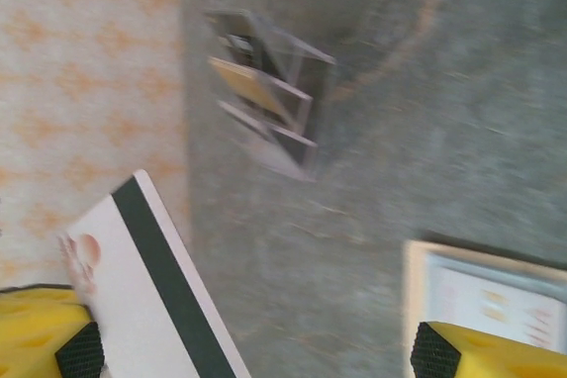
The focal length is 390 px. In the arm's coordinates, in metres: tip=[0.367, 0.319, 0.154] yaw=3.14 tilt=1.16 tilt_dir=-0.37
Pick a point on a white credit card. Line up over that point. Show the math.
White credit card: pixel (179, 374)
Spot straight below the gripper: right of the picture
Offset right in the picture ~ -0.036 m
Offset up in the picture ~ -0.027 m
Picture right, in the arm's axes = (cos(yaw), sin(yaw)) = (cos(3.14), sin(3.14)) = (-1.000, 0.002)
Picture up, in the arm's axes = (-sin(yaw), cos(yaw)) = (-0.002, -1.000)
Move = offset right * picture right + offset up * picture up = -0.036 * (-1.000, 0.002) + (-0.027) * (-0.002, -1.000) = (0.036, 0.027) m
Target = tip + move = (0.367, 0.319) + (0.036, 0.027) = (0.403, 0.346) m
Length of the move = sqrt(0.036**2 + 0.027**2) = 0.045 m
Lined up before the move (within 0.02 m)? 0.045 >= 0.02, so no
